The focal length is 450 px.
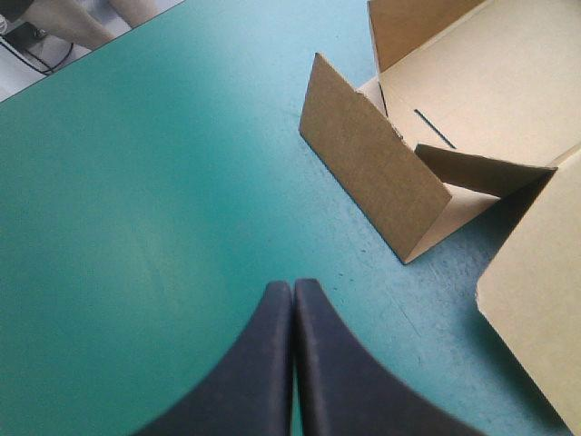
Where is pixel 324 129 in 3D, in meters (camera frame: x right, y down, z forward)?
(0.035, -0.062, 0.421)

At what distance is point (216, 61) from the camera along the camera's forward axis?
0.541m

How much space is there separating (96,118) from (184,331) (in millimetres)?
293

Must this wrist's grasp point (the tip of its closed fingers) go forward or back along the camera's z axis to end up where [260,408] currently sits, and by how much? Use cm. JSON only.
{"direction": "back", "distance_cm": 5.6}

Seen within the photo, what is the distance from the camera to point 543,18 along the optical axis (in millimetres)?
450

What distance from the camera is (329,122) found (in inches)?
16.05

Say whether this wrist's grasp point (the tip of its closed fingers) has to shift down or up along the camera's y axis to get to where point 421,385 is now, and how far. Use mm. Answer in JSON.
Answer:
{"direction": "down", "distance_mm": 118}

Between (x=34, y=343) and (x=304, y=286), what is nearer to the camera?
(x=304, y=286)

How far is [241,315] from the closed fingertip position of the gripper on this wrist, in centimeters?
30.8

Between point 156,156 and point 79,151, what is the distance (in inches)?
4.19

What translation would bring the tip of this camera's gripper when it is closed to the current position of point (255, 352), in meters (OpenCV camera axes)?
(-0.007, -0.003, -0.038)

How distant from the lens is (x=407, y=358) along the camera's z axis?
0.366 meters

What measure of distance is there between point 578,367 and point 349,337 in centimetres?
29.4

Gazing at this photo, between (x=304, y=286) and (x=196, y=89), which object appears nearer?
(x=304, y=286)

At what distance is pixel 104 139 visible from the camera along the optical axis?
539 mm

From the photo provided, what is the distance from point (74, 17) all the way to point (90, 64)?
0.961 metres

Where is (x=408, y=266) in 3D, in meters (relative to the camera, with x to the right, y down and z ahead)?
(0.106, 0.062, 0.393)

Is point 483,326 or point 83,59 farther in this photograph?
point 83,59

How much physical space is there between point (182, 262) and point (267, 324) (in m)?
0.375

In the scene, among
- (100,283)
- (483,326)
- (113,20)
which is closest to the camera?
(483,326)

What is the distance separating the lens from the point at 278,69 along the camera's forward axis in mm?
512

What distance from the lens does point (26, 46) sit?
2.158 meters

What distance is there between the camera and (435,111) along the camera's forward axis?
44.1 centimetres

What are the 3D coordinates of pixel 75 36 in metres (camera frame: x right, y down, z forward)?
(-0.669, -0.505, 1.440)

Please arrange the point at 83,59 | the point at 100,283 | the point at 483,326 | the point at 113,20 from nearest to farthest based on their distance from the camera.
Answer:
1. the point at 483,326
2. the point at 100,283
3. the point at 83,59
4. the point at 113,20

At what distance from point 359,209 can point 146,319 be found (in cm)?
23.1

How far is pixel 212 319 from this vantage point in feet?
1.378
